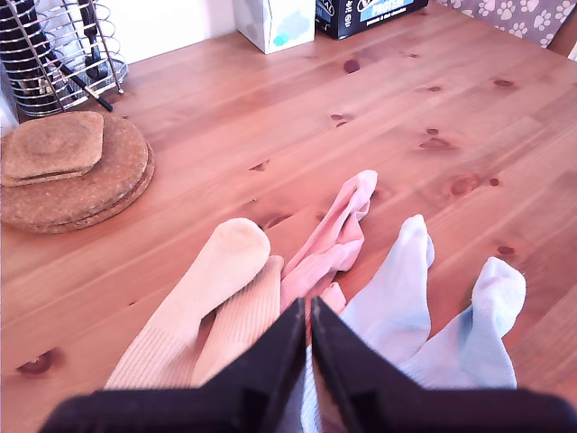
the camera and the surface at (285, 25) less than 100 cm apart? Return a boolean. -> true
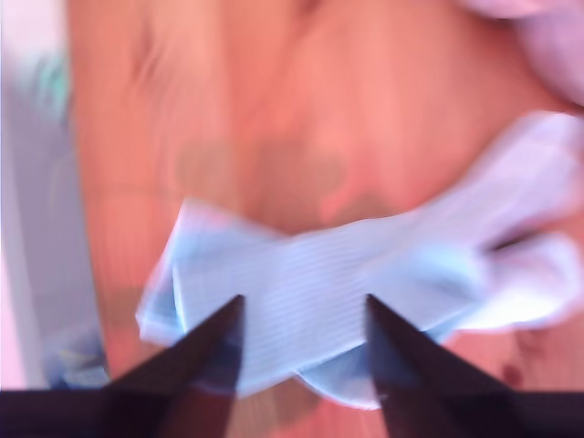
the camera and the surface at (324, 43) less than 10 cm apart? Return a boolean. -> false
